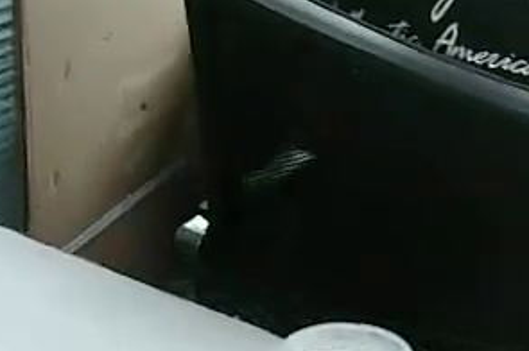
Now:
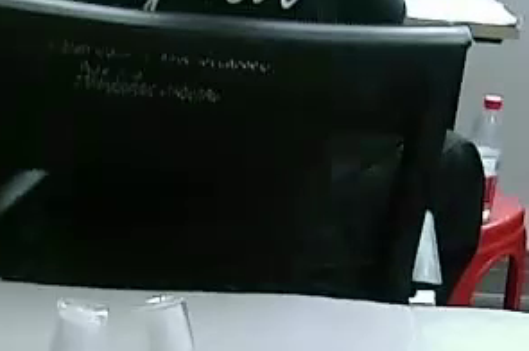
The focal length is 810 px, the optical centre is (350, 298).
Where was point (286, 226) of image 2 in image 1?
out of view
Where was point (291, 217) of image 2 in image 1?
out of view
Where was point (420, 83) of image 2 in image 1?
out of view
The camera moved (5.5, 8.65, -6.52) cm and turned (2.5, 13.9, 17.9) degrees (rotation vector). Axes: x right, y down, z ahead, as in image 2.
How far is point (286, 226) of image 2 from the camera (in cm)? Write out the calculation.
In image 1: out of view, so can't triangulate
Estimated depth ≈ 74.6 cm
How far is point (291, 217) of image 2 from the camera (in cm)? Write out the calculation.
In image 1: out of view, so can't triangulate
Estimated depth ≈ 74.0 cm
